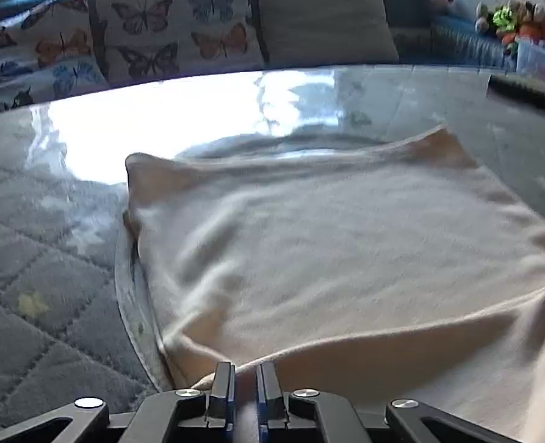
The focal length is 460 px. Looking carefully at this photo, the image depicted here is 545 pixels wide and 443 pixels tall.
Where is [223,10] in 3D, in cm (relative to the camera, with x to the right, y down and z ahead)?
(-18.0, -83.6, 164.0)

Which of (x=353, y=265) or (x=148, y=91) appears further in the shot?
(x=148, y=91)

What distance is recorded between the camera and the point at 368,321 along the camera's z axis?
0.220 m

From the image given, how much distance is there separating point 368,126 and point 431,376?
299 millimetres

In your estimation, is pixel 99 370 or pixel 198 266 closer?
pixel 99 370

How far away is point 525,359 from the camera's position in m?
0.195

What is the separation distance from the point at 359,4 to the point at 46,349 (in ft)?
6.579

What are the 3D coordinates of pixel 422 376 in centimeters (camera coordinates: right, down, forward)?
(6.6, 6.6, 18.2)

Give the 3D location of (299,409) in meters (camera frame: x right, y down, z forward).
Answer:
(0.007, 0.046, 0.104)

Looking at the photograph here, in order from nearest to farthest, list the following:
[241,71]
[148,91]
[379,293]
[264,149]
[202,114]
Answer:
[379,293], [264,149], [202,114], [148,91], [241,71]

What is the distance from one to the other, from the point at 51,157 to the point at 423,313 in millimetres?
316

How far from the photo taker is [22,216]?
0.282 metres

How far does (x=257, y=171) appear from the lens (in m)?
0.339

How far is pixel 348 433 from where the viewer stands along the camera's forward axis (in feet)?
0.269

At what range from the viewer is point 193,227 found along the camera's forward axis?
27.4 cm

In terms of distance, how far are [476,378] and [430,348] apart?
2.9cm

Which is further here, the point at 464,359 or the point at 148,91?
the point at 148,91

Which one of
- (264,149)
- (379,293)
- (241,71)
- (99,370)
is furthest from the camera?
(241,71)

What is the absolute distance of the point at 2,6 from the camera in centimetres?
138.4

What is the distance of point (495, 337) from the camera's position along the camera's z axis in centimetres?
20.4

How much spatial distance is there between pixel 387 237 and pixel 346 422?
0.203 meters

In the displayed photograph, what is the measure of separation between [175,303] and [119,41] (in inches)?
62.62

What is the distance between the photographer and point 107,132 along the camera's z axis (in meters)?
0.399
